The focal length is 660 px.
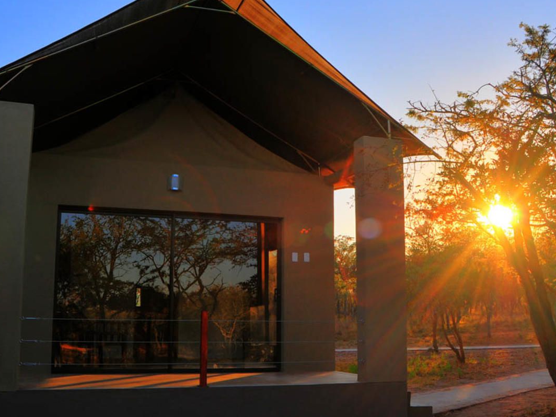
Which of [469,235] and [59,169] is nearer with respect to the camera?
[59,169]

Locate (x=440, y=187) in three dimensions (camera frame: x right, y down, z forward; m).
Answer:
(1.98, -0.25, 8.06)

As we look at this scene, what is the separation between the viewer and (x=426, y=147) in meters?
8.13

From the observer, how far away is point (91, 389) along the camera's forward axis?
21.7 feet

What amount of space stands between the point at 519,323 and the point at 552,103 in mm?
28905

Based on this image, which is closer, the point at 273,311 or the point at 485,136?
the point at 485,136

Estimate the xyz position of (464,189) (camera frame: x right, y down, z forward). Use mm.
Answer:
(2270, -225, 8079)

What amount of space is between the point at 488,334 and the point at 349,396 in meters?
21.0

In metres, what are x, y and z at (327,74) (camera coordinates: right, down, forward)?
(0.58, -1.55, 7.69)

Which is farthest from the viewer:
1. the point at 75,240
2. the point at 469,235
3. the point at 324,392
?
the point at 469,235

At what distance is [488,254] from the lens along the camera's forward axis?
40.7 ft

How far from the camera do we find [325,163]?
9961 mm

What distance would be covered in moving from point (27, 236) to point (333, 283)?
4.40 metres

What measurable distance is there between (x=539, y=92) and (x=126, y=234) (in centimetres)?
551

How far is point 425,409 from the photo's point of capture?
858 centimetres

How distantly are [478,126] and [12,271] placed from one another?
5184mm

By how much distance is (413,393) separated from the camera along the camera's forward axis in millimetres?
11594

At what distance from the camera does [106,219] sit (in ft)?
29.7

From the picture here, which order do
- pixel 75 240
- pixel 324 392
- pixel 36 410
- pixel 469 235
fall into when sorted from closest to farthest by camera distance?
pixel 36 410
pixel 324 392
pixel 75 240
pixel 469 235

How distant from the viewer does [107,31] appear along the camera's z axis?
6.76 m

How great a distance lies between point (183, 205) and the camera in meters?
9.33

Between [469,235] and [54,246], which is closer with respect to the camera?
[54,246]

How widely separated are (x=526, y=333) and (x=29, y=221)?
24079mm
